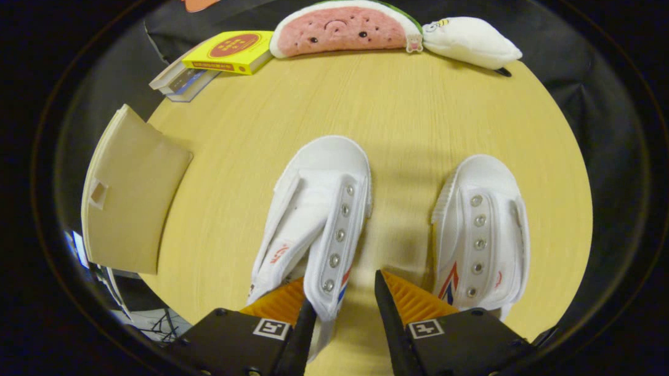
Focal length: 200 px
Q: Let me know the depth of the point at (244, 240).
(A) 193 millimetres
(B) 346 millimetres
A: A
Q: Please determine how far apart the round pale-wood counter at (398, 116) and the point at (417, 250) are.
(A) 181 millimetres
(B) 119 millimetres
A: A
Q: Along the viewing direction, how far away is the round pale-wood counter at (398, 116)?
(A) 134 millimetres
(B) 223 millimetres
A: B
Q: What's the depth of the point at (230, 76) in this frame?
(A) 603 millimetres
(B) 359 millimetres
A: B
Q: Tell me how far into the scene the point at (397, 216) sits, measured from the camera.
(A) 40 millimetres
(B) 174 millimetres
(C) 65 millimetres
(D) 106 millimetres
A: B
Q: The point at (347, 333) — depth?
(A) 137 millimetres
(B) 78 millimetres
A: A
Q: Depth-wise, the point at (233, 109) or the point at (417, 250): which comes first?
(A) the point at (417, 250)
(B) the point at (233, 109)
A: A
